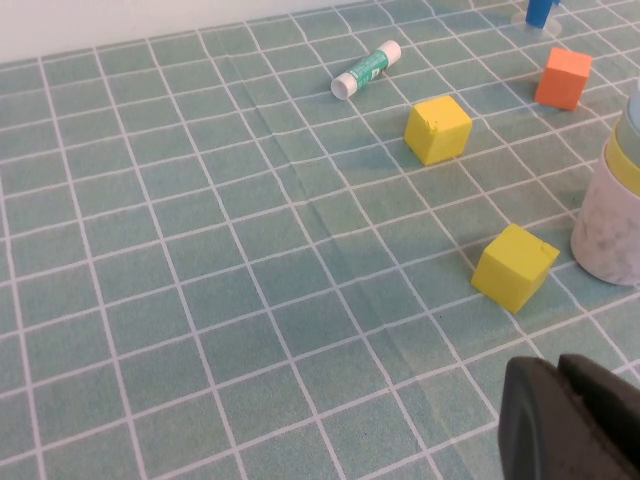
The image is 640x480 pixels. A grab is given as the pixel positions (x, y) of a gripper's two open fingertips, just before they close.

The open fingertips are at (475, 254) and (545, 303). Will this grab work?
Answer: Yes

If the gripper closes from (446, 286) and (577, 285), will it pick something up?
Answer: No

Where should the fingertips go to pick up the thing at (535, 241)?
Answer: [[473, 253], [549, 303]]

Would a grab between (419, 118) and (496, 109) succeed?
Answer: No

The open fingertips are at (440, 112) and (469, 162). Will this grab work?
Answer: Yes

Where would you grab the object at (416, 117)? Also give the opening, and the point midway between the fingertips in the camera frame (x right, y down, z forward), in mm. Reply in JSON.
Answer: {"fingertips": [[396, 114], [476, 168]], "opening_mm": 85, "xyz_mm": [91, -86, 489]}

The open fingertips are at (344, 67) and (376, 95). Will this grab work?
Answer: Yes

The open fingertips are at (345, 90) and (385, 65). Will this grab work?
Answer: No

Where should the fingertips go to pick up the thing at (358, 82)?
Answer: [[339, 63], [394, 89]]

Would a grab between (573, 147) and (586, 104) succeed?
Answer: No

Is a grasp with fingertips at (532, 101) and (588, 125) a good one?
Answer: No

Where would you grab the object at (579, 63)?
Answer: [[526, 78], [591, 97]]

